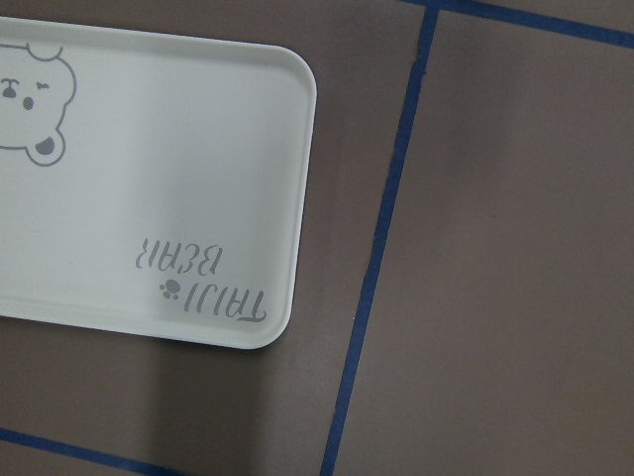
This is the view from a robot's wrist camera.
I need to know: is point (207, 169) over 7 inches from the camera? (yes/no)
yes
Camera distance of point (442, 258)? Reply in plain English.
It's roughly 13.6 inches from the lens.
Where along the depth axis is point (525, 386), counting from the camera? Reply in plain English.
Approximately 13.8 inches.
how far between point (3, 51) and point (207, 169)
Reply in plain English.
My estimate is 7.0 inches.
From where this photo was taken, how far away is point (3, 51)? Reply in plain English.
Roughly 13.5 inches.
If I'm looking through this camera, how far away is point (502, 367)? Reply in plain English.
Somewhere near 13.8 inches.
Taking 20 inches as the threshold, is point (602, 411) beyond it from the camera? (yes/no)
no
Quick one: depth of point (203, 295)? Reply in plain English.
Roughly 13.9 inches.
